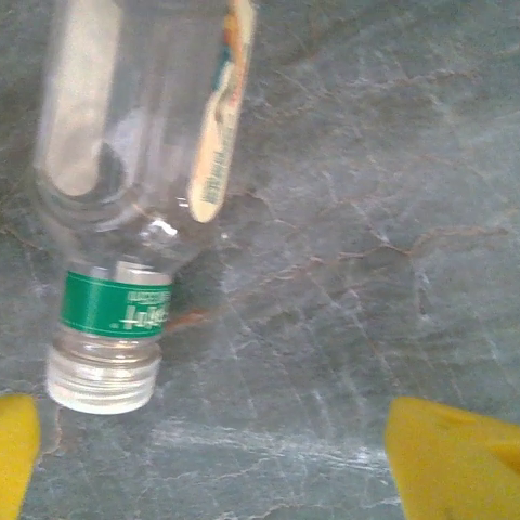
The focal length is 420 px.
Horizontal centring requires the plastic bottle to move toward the right.
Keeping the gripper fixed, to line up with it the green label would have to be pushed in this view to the right.
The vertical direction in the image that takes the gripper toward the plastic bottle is up.
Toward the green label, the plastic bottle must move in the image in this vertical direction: down.
